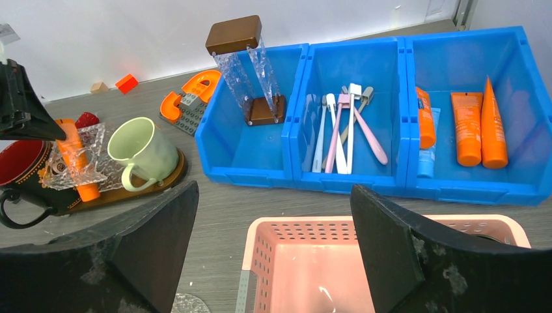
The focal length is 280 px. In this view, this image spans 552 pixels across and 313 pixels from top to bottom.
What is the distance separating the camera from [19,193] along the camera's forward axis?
0.461 m

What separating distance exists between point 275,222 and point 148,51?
23.32 inches

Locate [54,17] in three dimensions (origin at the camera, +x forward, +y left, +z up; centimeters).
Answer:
(64.4, 51.6, 32.4)

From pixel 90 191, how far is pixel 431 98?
2.036 ft

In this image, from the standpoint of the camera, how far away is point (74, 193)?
0.517 meters

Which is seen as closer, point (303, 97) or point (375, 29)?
point (303, 97)

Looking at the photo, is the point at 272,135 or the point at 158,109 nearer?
the point at 272,135

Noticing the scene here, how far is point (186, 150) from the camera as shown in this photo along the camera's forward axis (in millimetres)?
577

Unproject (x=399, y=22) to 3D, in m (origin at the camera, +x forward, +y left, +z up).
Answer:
(0.637, -0.278, 0.308)

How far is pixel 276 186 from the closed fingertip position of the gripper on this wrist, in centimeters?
30.0

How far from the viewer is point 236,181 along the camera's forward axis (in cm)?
46.3

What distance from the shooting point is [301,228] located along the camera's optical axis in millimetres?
364

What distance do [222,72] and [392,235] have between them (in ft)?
1.338

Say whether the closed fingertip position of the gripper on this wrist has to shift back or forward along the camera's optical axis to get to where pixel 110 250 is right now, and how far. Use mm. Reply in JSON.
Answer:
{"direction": "back", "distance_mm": 76}

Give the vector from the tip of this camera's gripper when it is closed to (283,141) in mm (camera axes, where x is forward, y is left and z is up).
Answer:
(241, -11, 39)

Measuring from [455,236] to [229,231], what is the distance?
40.8 cm

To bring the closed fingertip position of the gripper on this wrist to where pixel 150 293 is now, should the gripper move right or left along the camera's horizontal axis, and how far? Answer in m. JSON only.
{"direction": "left", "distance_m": 0.041}

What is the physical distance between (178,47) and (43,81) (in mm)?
433

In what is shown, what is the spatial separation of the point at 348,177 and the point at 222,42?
26.7 cm

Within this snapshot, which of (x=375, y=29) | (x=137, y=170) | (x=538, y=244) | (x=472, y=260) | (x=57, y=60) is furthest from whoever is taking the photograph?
(x=57, y=60)

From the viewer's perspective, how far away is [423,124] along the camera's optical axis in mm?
404

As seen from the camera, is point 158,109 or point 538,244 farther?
point 158,109

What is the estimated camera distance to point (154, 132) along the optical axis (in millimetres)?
458

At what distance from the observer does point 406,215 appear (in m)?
0.096

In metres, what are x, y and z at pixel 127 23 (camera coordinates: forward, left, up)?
(0.651, 0.350, 0.313)

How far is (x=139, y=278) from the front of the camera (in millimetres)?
89

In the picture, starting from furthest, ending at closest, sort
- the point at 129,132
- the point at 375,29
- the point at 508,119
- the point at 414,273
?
the point at 375,29 → the point at 129,132 → the point at 508,119 → the point at 414,273
